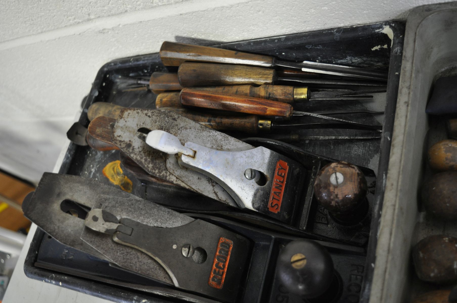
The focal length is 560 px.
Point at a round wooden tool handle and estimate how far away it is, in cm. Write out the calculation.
Location: (234, 103)
Endpoints: (179, 96), (292, 110)
Apparent size = √((292 − 179)² + (110 − 96)²) = 114 px
Real size ≈ 11.1 cm
Depth = focal length × real size ÷ apparent size = 560 × 11.1 ÷ 114 = 54.5 cm
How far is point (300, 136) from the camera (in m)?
0.558
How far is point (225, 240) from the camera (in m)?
0.514
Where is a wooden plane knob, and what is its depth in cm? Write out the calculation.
Location: (342, 191)
Endpoints: (329, 163), (356, 222)
Apparent size = √((356 − 329)² + (222 − 163)²) = 65 px
Real size ≈ 5.3 cm
Depth = focal length × real size ÷ apparent size = 560 × 5.3 ÷ 65 = 45.7 cm
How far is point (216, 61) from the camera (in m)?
0.594
